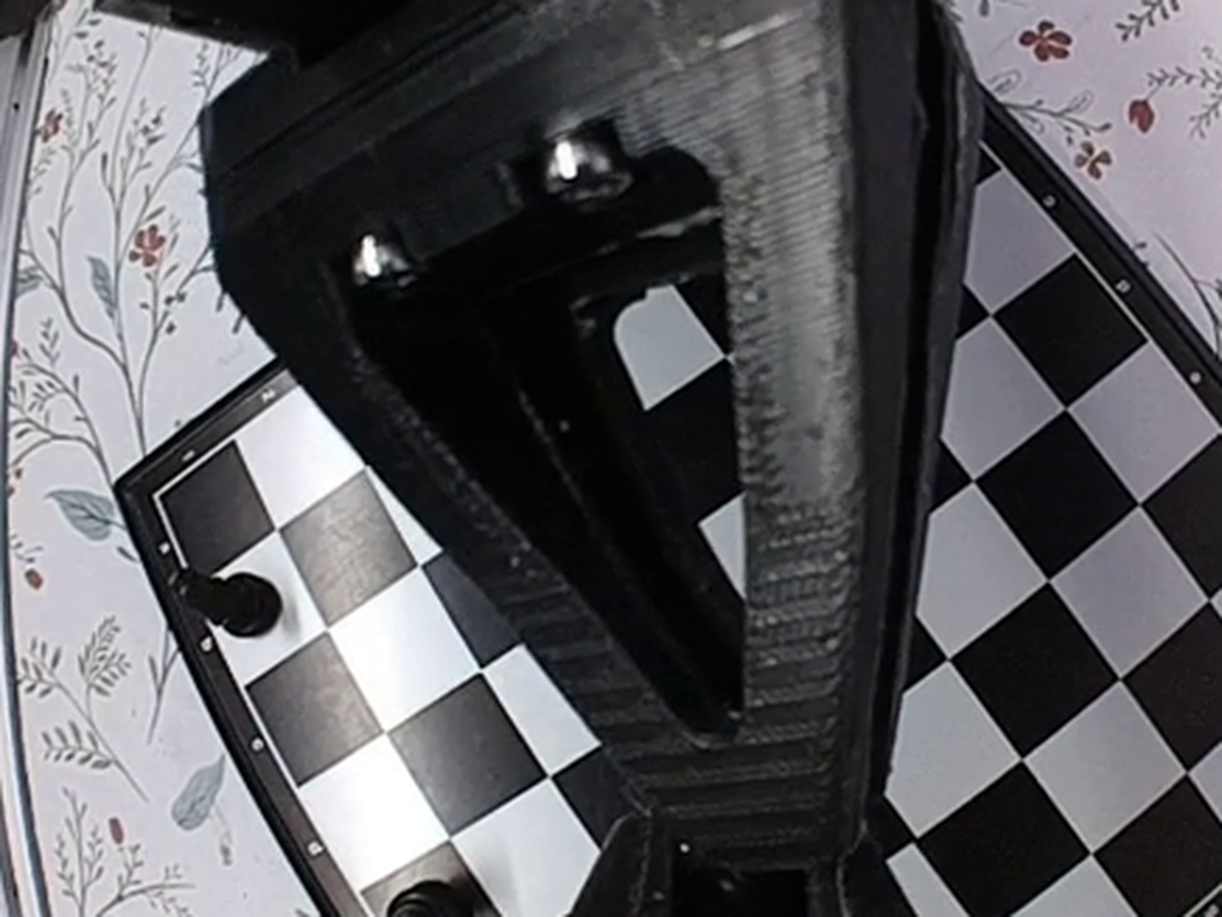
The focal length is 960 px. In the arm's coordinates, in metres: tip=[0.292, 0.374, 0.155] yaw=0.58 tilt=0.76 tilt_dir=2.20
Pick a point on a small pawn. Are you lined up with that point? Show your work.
Small pawn: at (239, 607)
Spot straight below the gripper: (765, 750)
Gap right in the picture ≈ -0.135 m
Gap up in the picture ≈ 0.033 m
Picture right, in the arm's axes = (cos(yaw), sin(yaw)) = (cos(0.58), sin(0.58)) = (0.836, 0.548)
Picture up, in the arm's axes = (-sin(yaw), cos(yaw)) = (-0.548, 0.836)
Move = gap right × picture right + gap up × picture up = -0.135 × (0.836, 0.548) + 0.033 × (-0.548, 0.836) = (-0.131, -0.046) m
New position = tip + move = (0.292, 0.374) + (-0.131, -0.046) = (0.161, 0.328) m
Distance to move = √((-0.131)² + (-0.046)²) = 0.139 m
Lined up (within 0.02 m)? 0.139 ≥ 0.02, so no
